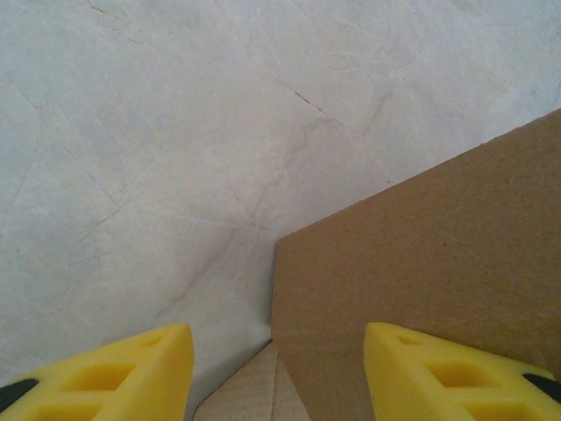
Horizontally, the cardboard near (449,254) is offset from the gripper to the right.
